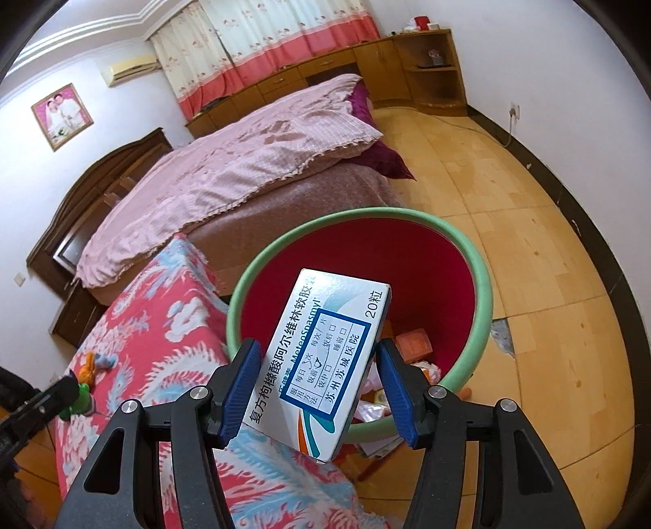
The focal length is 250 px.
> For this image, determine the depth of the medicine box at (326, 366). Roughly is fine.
11 centimeters from the camera.
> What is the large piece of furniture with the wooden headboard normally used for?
Sleeping on
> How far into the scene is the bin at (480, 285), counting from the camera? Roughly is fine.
About 16 centimeters.
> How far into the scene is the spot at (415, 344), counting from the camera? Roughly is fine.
About 36 centimeters from the camera.
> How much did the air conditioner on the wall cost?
The photo can't show what the air conditioner cost, so I can't tell.
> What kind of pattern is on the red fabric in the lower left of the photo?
It has a floral and leafy pattern in white, pink and blue.
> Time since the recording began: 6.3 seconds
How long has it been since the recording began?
6.3 seconds
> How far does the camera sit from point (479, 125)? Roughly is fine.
Estimated at 136 centimeters.
